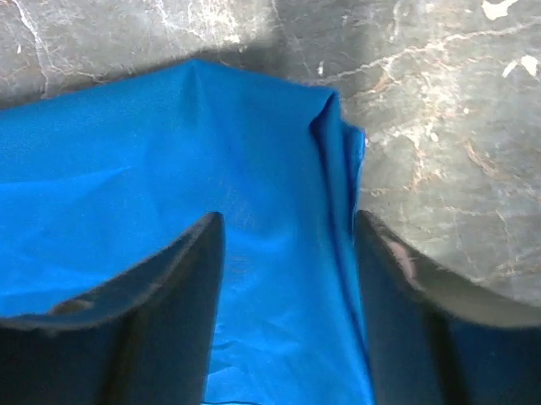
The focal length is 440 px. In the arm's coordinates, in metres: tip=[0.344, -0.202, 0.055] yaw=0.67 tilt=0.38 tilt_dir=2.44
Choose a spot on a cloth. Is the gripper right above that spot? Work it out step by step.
Cloth: at (24, 198)
Spot straight below the gripper: (294, 172)
Gap right in the image: about -0.125 m
Gap up in the image: about -0.019 m
Image right, in the arm's axes = (cos(yaw), sin(yaw)) = (cos(0.67), sin(0.67)) = (0.784, 0.621)
Image up, in the arm's axes = (-sin(yaw), cos(yaw)) = (-0.621, 0.784)
Move = gap right * image right + gap up * image up = -0.125 * (0.784, 0.621) + (-0.019) * (-0.621, 0.784) = (-0.086, -0.093) m
Target = tip + move = (0.344, -0.202) + (-0.086, -0.093) = (0.258, -0.295) m
Length of the move = sqrt((-0.086)^2 + (-0.093)^2) = 0.127 m
Lined up (within 0.02 m)? 0.127 >= 0.02, so no
